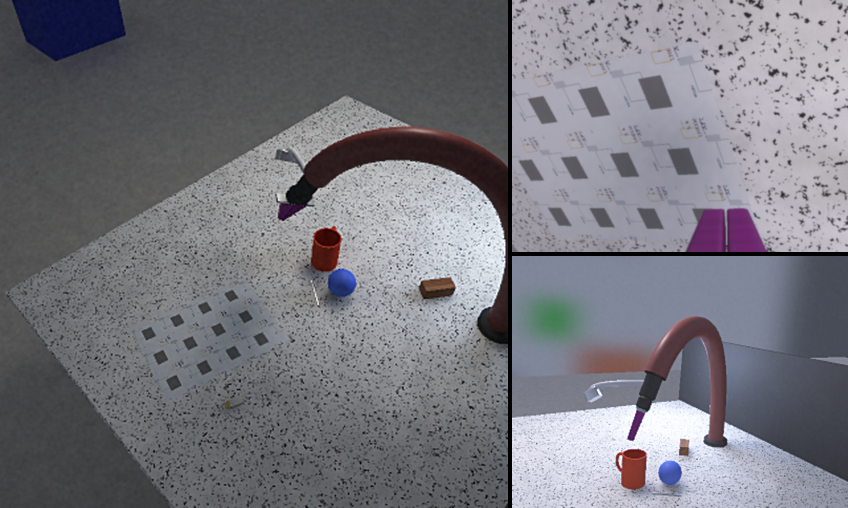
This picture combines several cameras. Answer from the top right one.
Query: Depth of the spot at pixel x=566, y=131 from the viewer? Reply in plain English.
Result: About 415 millimetres from the camera.
Query: So how far away from us is the spot at pixel x=718, y=131 in this picture? Reply in plain English.
Result: Its depth is about 326 millimetres.
Query: Camera-to-spot at pixel x=662, y=161 range? Reply in plain English.
Result: It's 375 millimetres away.
Query: Which one is closer to the lens, the spot at pixel x=602, y=170 or the spot at pixel x=703, y=0, in this image? Reply in plain English.
Result: The spot at pixel x=703, y=0, it seems.
